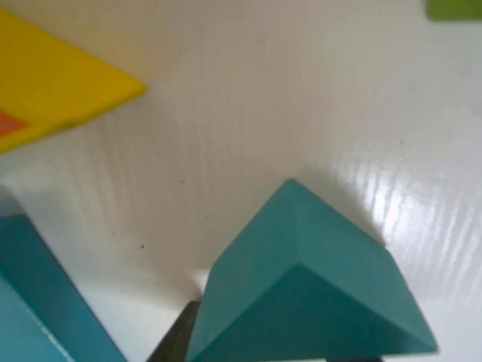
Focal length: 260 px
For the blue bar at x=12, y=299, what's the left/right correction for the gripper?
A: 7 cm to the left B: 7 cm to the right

A

